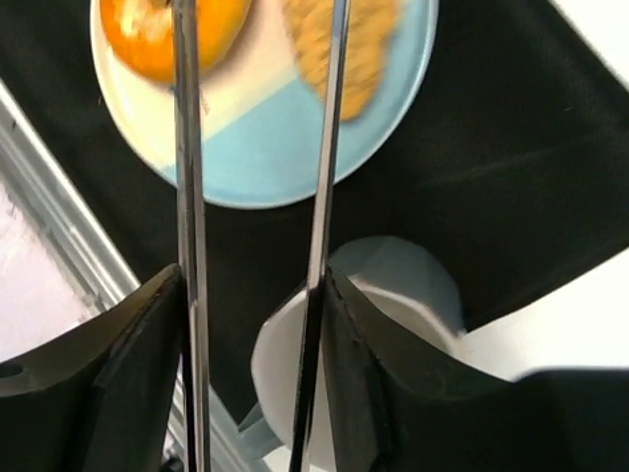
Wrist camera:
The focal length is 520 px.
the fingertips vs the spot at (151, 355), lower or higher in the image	higher
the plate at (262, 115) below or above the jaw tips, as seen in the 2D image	above
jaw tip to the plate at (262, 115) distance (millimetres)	169
